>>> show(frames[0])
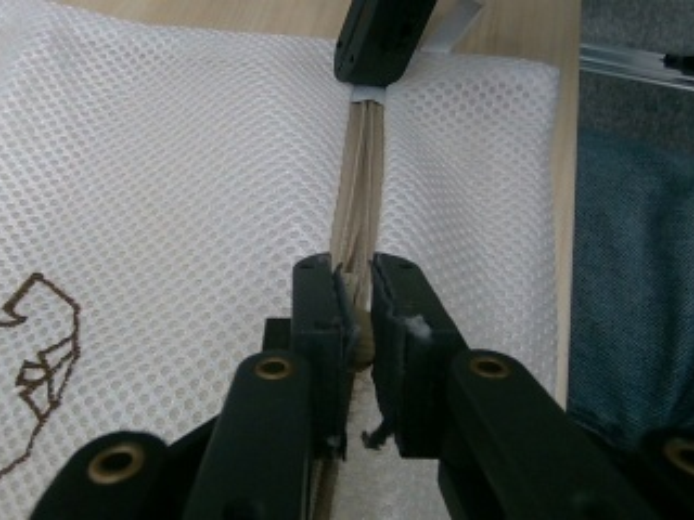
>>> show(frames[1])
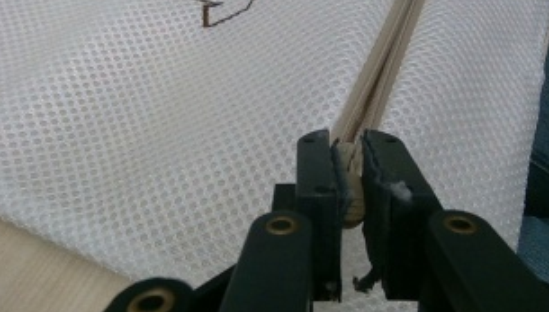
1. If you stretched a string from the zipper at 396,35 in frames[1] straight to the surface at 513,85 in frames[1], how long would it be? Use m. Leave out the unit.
0.064
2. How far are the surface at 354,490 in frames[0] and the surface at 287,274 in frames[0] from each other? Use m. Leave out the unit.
0.068
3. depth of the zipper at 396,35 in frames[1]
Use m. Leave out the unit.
0.196
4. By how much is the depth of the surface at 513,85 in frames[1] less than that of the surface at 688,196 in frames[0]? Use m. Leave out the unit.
0.045
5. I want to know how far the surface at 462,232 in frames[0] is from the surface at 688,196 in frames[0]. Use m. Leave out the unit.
0.140
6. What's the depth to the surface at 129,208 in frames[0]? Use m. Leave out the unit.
0.161
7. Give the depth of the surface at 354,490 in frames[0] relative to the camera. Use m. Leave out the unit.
0.106
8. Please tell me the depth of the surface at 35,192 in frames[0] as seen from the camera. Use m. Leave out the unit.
0.159
